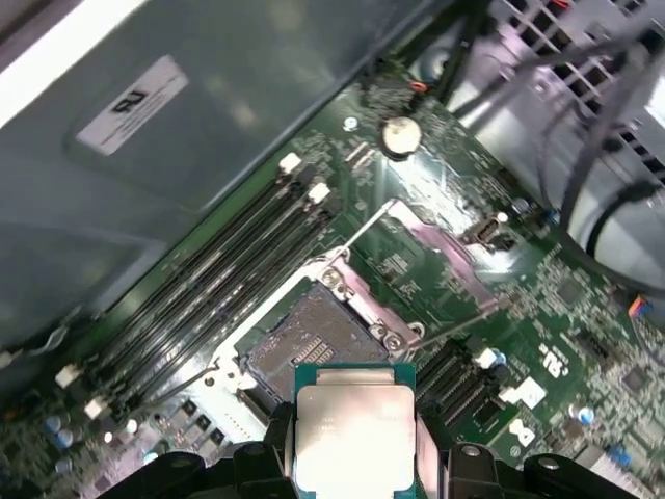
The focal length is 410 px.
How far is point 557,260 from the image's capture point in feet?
0.727

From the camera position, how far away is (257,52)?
5.17 inches

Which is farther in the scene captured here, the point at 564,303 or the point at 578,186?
the point at 564,303

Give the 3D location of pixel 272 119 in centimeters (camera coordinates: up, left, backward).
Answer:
(6.2, 2.6, -18.6)

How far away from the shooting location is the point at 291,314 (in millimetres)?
211

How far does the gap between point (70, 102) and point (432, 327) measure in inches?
7.28

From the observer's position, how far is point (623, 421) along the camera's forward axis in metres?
0.218

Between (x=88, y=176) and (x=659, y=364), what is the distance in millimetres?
269

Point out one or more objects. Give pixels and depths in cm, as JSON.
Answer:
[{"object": "open socket", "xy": [313, 344], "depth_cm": 21.3}, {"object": "load plate", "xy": [442, 255], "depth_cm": 21.9}, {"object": "cpu", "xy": [353, 438], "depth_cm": 14.8}]

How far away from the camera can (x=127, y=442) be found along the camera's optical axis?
210mm

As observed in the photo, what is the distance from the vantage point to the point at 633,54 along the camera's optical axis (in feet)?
0.521

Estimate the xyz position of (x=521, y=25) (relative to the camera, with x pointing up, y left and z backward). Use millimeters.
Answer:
(127, -105, -225)

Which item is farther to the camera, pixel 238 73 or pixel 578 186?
pixel 578 186

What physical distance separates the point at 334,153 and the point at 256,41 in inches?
3.86

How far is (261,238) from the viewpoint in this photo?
0.215 metres

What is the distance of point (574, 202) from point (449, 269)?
66 mm

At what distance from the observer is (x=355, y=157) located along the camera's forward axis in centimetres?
22.0

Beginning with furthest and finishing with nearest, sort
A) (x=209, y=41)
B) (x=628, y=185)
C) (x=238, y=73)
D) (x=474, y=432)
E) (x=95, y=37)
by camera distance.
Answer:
(x=628, y=185) > (x=474, y=432) > (x=238, y=73) > (x=209, y=41) > (x=95, y=37)
